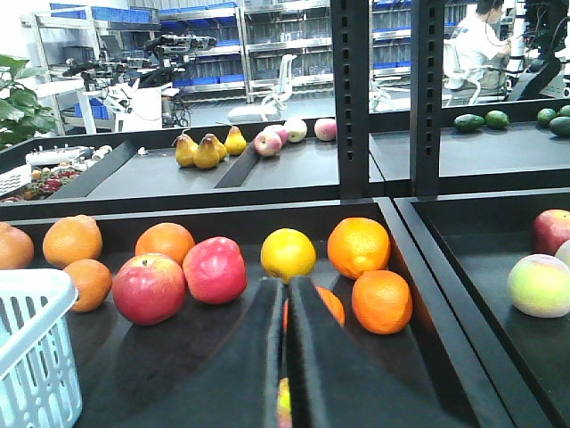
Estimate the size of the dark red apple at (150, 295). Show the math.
Actual size ≈ 9.5 cm
Edge pixels: (139, 255), (158, 322)
Size in pixels = sqrt((158 - 139)^2 + (322 - 255)^2) = 70 px
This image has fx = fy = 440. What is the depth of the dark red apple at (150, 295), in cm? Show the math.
Depth = focal length * actual size / size in pixels = 440 * 9.5 / 70 = 59.7 cm
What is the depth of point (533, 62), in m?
2.391
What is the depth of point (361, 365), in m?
0.076
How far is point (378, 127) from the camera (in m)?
1.518
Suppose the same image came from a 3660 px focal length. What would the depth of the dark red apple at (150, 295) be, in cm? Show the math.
Depth = focal length * actual size / size in pixels = 3660 * 9.5 / 70 = 496.7 cm
